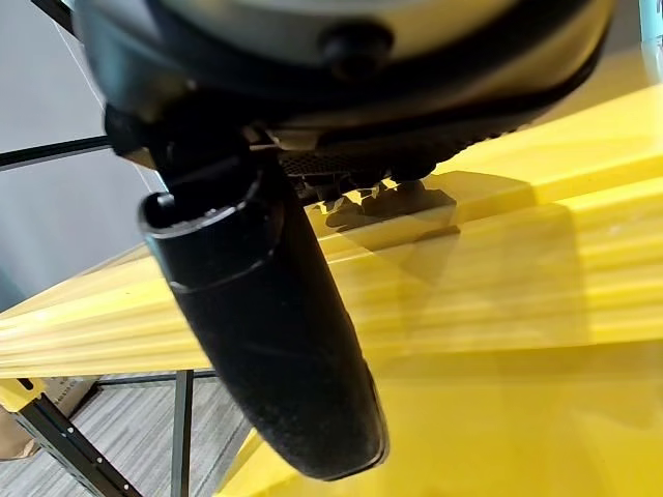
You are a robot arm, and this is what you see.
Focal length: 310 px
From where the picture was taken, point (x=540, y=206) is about 84 mm away.
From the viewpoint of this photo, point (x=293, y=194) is 63 mm away.
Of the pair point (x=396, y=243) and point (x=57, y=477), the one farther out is point (x=57, y=477).
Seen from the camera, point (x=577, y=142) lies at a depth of 111 mm.
